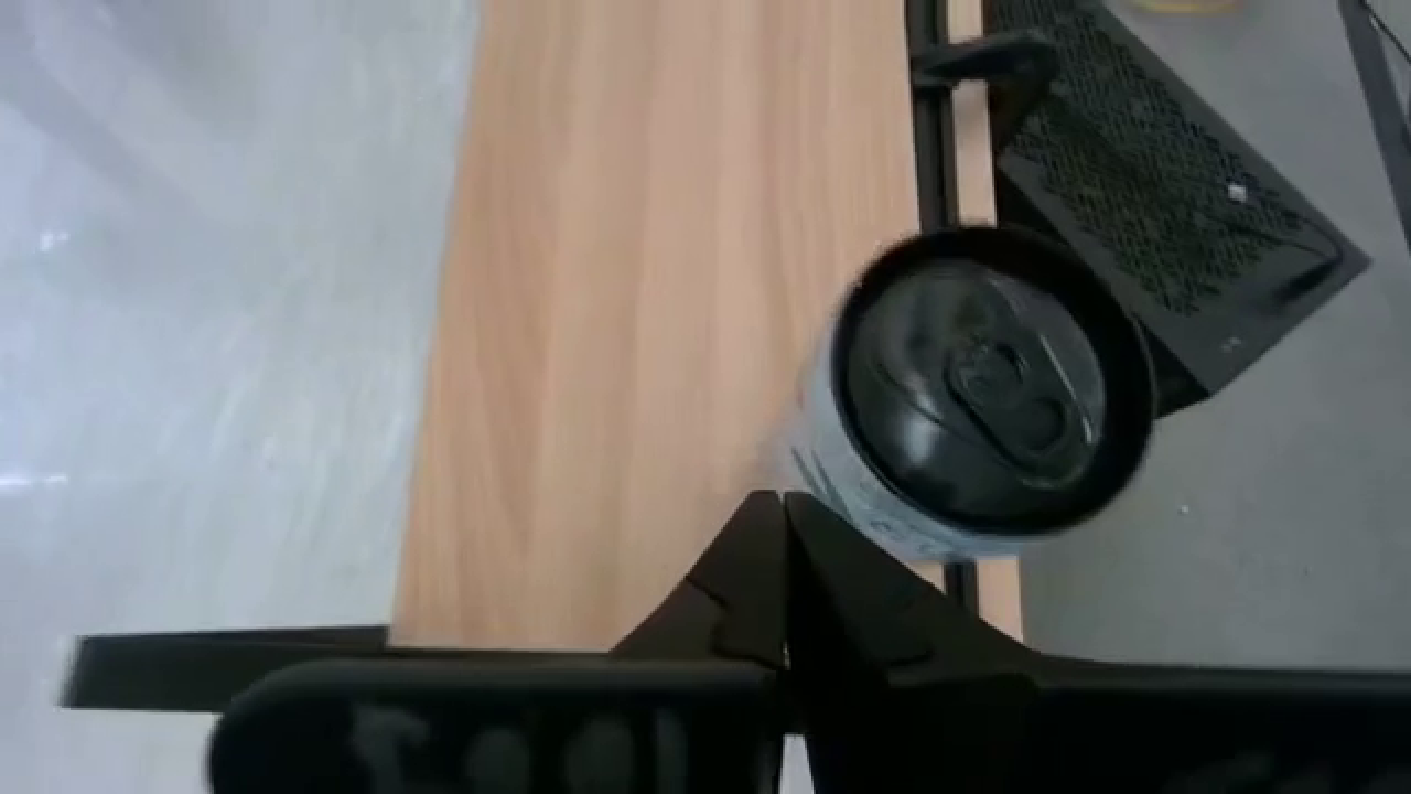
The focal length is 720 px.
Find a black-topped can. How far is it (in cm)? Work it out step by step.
Location: (966, 437)
Endpoints: (840, 309), (1118, 493)
Span in the image = √((1118 - 840)² + (493 - 309)²) = 333 px
Real span ≈ 5.1 cm
Depth = focal length · real span / span in the image = 720 · 5.1 / 333 = 11.0 cm
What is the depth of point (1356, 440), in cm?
123.2
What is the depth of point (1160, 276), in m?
0.66
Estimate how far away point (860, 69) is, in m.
0.33
